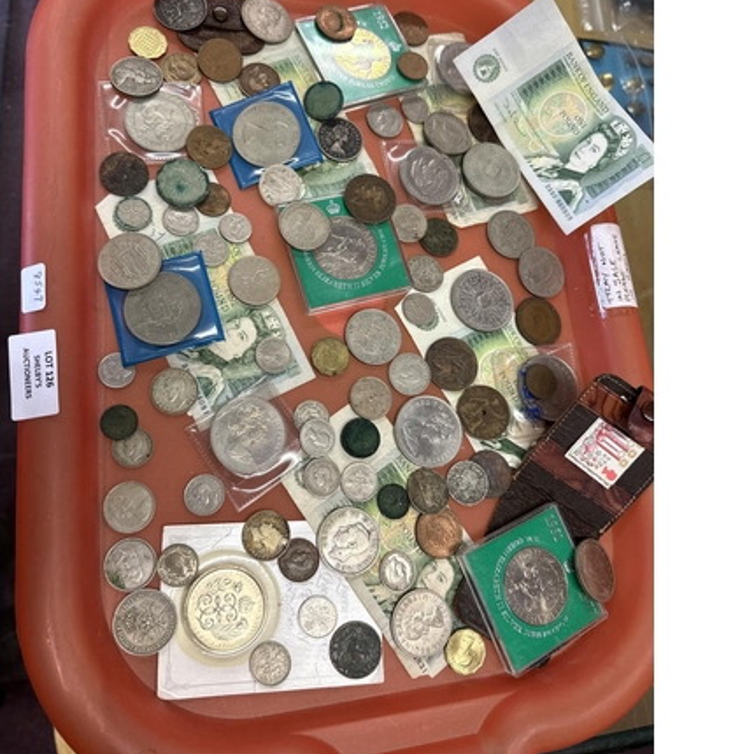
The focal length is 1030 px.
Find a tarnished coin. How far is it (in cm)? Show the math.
Pixel: (163, 309)
Edge pixels: (127, 325), (197, 293)
Size in the image = √((197 − 127)² + (325 − 293)²) = 77 px
Physical size ≈ 3.7 cm
Depth = focal length × physical size ÷ size in the image = 1030 × 3.7 ÷ 77 = 49.5 cm
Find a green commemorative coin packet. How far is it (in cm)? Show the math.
Pixel: (530, 588)
Edge pixels: (518, 521), (542, 660)
Size in the image = √((542 − 518)² + (660 − 521)²) = 141 px
Physical size ≈ 6.6 cm
Depth = focal length × physical size ÷ size in the image = 1030 × 6.6 ÷ 141 = 48.2 cm
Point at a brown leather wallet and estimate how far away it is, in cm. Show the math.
Pixel: (588, 460)
Edge pixels: (490, 532), (653, 395)
Size in the image = √((653 − 490)² + (532 − 395)²) = 213 px
Physical size ≈ 10.5 cm
Depth = focal length × physical size ÷ size in the image = 1030 × 10.5 ÷ 213 = 50.8 cm
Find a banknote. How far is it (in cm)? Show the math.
Pixel: (388, 539)
Edge pixels: (335, 412), (437, 672)
Size in the image = √((437 − 335)² + (672 − 412)²) = 279 px
Physical size ≈ 13.4 cm
Depth = focal length × physical size ÷ size in the image = 1030 × 13.4 ÷ 279 = 49.5 cm
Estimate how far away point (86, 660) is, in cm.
44.5
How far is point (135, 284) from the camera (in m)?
0.488
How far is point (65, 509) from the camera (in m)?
0.457
